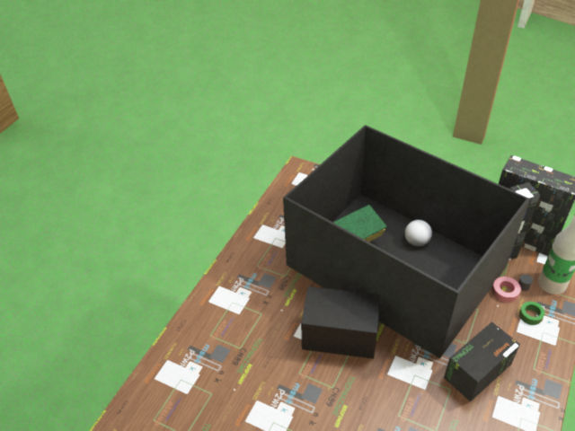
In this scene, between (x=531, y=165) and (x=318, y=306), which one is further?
(x=531, y=165)

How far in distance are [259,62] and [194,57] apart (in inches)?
15.50

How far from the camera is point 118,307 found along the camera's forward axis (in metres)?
2.460

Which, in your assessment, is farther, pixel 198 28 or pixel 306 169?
pixel 198 28

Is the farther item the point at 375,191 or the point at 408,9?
the point at 408,9

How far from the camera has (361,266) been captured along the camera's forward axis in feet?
4.093

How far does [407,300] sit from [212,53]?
283.4cm

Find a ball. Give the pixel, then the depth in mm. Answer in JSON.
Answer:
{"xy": [418, 233], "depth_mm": 1424}

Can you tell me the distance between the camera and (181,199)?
2868 millimetres

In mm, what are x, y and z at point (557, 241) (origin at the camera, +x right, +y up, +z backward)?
(554, -53, -1282)

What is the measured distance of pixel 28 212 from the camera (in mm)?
2842

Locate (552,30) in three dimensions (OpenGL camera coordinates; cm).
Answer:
(160.4, 112.5, -378.8)

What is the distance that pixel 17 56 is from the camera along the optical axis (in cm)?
376.8

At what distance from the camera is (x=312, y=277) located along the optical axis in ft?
4.588

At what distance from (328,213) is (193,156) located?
5.603 feet

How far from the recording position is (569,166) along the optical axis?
2944mm

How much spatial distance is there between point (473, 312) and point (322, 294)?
0.336 meters

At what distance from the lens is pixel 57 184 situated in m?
2.966
